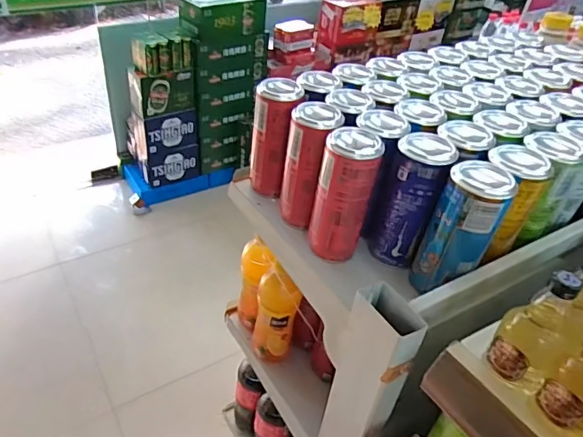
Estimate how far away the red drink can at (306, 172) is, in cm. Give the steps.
Endpoints: (324, 102), (283, 219)
Real size ~ 14.5 cm
Size in pixels = sqrt((324 - 283)**2 + (219 - 102)**2) = 124 px
Focal length ~ 470 px
Depth = focal length * real size / size in pixels = 470 * 14.5 / 124 = 55.0 cm
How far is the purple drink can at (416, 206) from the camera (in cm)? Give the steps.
Endpoints: (436, 133), (377, 259)
Real size ~ 14.8 cm
Size in pixels = sqrt((436 - 377)**2 + (259 - 133)**2) = 139 px
Depth = focal length * real size / size in pixels = 470 * 14.8 / 139 = 50.0 cm
